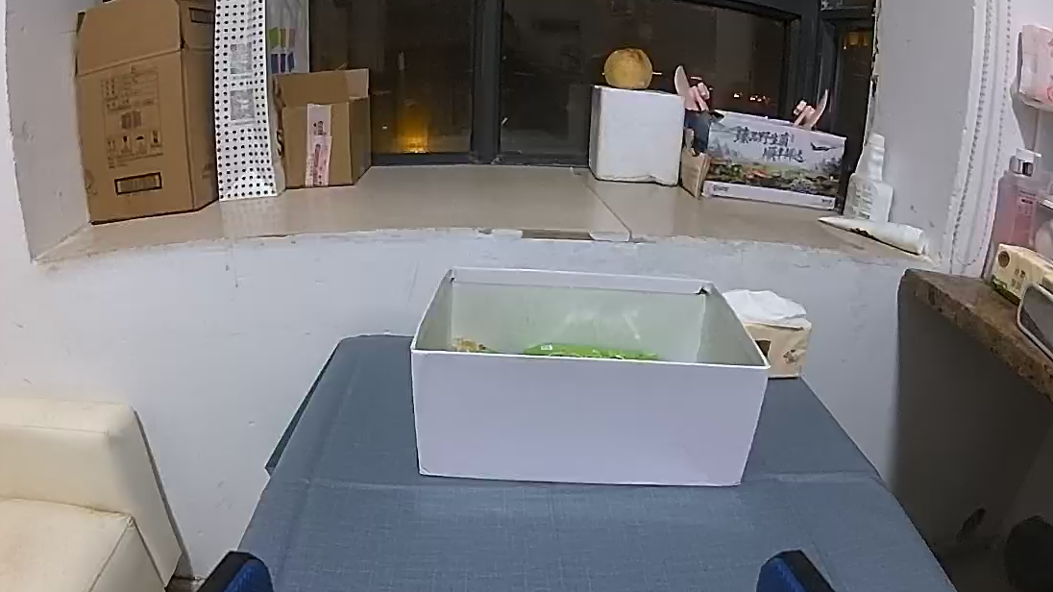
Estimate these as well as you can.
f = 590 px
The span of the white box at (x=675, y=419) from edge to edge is 282 millimeters.
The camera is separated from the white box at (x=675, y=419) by 466 millimeters.
